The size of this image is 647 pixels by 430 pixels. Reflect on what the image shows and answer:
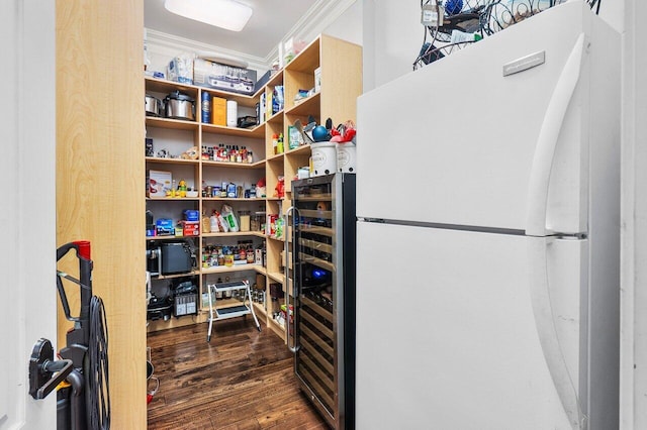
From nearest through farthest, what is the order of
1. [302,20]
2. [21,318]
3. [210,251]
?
[21,318]
[302,20]
[210,251]

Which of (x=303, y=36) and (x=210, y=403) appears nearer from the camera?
(x=210, y=403)

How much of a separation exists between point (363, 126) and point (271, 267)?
2.36 metres

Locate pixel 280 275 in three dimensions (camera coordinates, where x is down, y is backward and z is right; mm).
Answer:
(627, -3154, -448)

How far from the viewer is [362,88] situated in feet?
7.75

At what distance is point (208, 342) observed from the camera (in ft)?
9.53

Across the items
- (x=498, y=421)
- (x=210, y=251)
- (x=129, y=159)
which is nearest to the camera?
(x=498, y=421)

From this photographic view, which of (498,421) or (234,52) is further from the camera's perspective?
(234,52)

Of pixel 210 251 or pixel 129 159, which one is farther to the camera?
pixel 210 251

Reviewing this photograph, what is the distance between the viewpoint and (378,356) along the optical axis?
3.63ft

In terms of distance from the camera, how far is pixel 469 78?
0.79 m

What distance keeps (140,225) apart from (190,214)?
2.09 m

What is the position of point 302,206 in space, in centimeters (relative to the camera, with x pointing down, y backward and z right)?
(-6, -212, -15)

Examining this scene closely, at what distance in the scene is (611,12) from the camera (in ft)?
3.48

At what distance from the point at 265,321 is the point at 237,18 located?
3.11 m

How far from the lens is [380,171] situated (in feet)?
3.62

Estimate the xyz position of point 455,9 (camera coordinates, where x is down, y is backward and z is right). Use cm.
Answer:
(-103, -152, 66)

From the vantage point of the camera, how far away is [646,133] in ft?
1.31

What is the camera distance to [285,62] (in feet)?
9.07

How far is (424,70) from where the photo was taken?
923 millimetres

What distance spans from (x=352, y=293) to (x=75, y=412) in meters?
1.20

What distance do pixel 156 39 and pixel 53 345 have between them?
12.1 ft

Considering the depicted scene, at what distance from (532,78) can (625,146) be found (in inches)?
12.3
